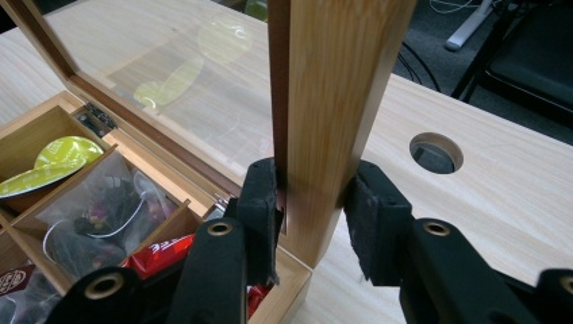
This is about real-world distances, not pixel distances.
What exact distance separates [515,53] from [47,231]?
93.5 centimetres

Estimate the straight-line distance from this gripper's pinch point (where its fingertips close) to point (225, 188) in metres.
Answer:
0.066

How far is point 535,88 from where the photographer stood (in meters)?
0.660

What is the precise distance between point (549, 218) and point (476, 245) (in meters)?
0.072

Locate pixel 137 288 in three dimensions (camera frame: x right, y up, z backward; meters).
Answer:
(-0.030, -0.025, -0.059)

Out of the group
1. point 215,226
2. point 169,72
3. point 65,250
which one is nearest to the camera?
point 215,226

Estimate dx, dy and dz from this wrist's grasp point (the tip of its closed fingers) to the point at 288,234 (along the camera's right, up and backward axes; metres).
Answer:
(-0.008, -0.026, -0.018)

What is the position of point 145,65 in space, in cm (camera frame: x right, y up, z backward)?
(-17.3, 11.8, -35.9)

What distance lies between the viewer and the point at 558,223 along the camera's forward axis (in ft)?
0.785

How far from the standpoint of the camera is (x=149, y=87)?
0.336 m

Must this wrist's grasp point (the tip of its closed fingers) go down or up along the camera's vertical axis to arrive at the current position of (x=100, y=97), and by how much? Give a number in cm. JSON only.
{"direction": "up", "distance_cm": 5.3}

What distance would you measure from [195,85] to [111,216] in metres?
0.201

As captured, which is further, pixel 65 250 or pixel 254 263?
pixel 65 250

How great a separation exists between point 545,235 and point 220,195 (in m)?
0.257

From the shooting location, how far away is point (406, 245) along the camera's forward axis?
0.238 ft

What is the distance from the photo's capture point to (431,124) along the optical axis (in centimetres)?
30.3

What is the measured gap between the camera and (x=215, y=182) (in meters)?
0.165

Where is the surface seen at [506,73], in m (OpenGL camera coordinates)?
(0.523, 0.210, -0.691)

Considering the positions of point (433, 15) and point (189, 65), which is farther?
point (433, 15)

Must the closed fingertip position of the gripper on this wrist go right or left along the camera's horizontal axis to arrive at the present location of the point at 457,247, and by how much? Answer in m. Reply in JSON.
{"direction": "right", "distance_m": 0.028}

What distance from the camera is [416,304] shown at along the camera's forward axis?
0.221 ft

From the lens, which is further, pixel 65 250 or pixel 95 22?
pixel 95 22

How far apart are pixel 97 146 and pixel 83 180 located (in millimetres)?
52

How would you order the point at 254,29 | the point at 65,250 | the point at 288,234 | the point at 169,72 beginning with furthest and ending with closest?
1. the point at 254,29
2. the point at 169,72
3. the point at 65,250
4. the point at 288,234

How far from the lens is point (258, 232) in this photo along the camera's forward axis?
73mm

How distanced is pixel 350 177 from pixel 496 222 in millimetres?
221

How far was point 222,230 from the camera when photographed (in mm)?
69
